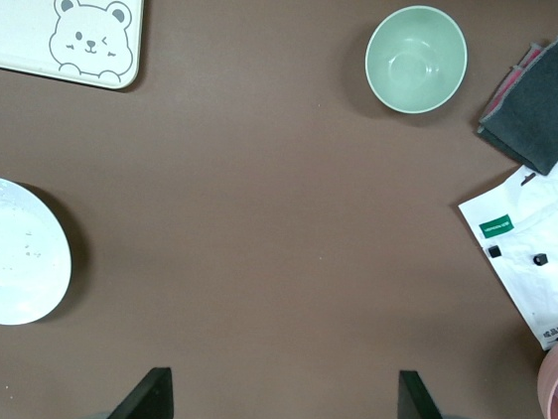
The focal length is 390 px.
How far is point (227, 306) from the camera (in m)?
0.593
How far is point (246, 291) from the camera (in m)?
0.586
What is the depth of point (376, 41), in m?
0.472
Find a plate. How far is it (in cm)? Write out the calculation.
Pixel: (32, 257)
Edge pixels: (32, 194), (32, 321)
Span in the image = 321 - 194 = 127 px
True span: about 19.4 cm
Depth = focal length * true span / span in the image = 390 * 19.4 / 127 = 59.6 cm
